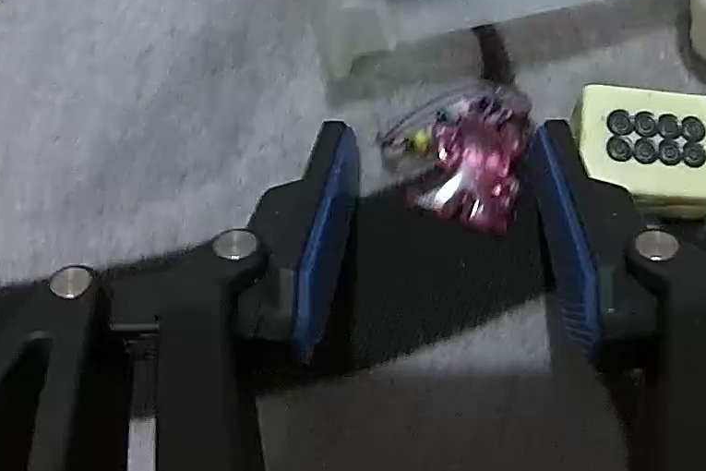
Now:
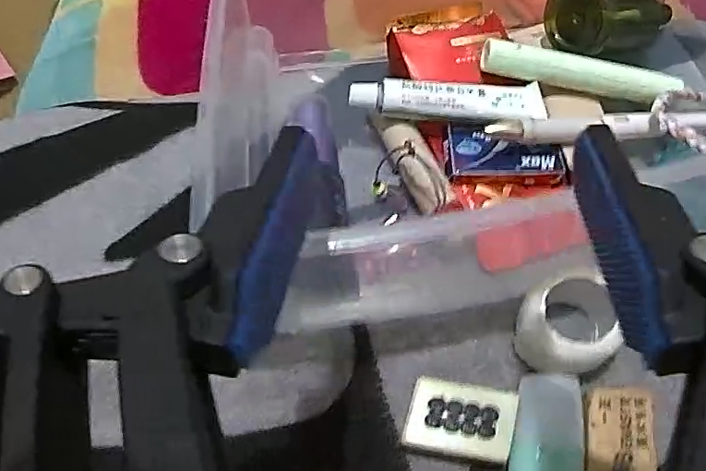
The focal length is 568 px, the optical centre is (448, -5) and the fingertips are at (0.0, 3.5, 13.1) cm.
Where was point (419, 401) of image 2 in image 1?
[593, 121]
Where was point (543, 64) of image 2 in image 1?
out of view
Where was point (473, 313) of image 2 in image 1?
[631, 2]
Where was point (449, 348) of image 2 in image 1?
[610, 50]
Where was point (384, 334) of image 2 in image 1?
[521, 35]
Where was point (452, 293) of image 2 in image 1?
out of view
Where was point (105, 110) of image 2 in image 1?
out of view
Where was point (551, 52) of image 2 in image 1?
out of view
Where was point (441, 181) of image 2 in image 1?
out of view
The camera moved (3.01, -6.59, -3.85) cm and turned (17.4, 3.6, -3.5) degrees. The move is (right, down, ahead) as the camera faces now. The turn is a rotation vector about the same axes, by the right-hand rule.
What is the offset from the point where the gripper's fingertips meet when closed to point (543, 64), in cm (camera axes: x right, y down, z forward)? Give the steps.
Match in image 1: out of view, so can't triangulate
Depth by eye ≈ 25.2 cm
Right of the camera = (x − centre x) × depth / focal length = (543 − 448) × 25.2 / 568 = 4.2 cm
Down from the camera = (y − centre y) × depth / focal length = (64 − (-5)) × 25.2 / 568 = 3.1 cm
Offset = (right, down, depth) − fingertips = (4.2, 3.1, 25.2) − (0.0, 3.5, 13.1) = (4.2, -0.4, 12.1) cm
Between the fingers? no
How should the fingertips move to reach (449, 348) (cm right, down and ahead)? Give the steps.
Match in image 1: (610, 50)
Lens distortion: large, but it has little effect on this depth
Corrected for the turn = (610, 50) rotated by (-17.4, -3.6, 3.5) degrees = (574, 242)
Shift in x = 574 − 449 = 125 px
Pixels from centre = 574 − 448 = 126 px
Depth = (focal length × move right − pixels from centre × move ahead) / shift = (568 × 3.01 − 126 × (-3.85)) / 125 = (1709.68 − (-485.1)) / 125 = 2194.78 / 125 = 17.6 cm
Right of the camera ≈ 0.1 cm
Down from the camera ≈ 12.7 cm
Offset = (right, down, depth) − fingertips = (0.1, 12.7, 17.6) − (0.0, 3.5, 13.1) = (0.1, 9.2, 4.5) cm
Between the fingers? no
